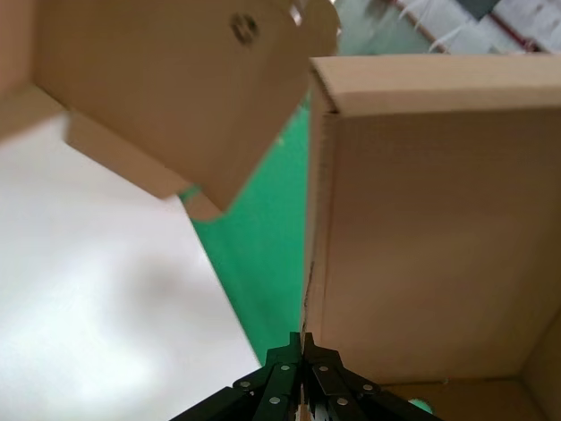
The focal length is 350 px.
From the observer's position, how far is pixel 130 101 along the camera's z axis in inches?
15.82

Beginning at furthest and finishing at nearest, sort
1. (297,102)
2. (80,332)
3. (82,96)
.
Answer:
1. (82,96)
2. (297,102)
3. (80,332)

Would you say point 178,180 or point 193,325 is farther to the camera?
point 178,180

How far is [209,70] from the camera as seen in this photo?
36.0 centimetres

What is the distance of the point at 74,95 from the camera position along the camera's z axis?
1.343ft

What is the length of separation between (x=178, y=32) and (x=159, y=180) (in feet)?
0.560

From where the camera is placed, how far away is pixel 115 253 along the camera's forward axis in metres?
0.348

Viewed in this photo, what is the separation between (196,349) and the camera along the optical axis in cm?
33.6

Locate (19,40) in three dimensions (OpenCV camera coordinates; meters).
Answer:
(-0.269, -0.175, 0.359)

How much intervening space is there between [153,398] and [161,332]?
0.057 metres

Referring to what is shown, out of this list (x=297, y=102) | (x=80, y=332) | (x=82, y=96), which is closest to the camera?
(x=80, y=332)

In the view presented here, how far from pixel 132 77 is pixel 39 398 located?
1.025 ft

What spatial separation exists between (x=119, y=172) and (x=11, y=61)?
0.152 metres

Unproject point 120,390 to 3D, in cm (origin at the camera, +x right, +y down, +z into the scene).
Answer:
(-13.0, 14.6, 28.1)

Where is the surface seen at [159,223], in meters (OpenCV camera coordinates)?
(-0.137, 0.015, 0.398)

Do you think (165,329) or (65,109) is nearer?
(165,329)

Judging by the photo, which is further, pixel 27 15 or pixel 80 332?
pixel 27 15

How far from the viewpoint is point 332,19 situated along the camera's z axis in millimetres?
288

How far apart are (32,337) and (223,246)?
21.1cm

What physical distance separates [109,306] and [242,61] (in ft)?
0.864

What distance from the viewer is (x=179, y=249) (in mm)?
393

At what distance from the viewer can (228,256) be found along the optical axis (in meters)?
0.427

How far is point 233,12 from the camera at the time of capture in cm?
32.0
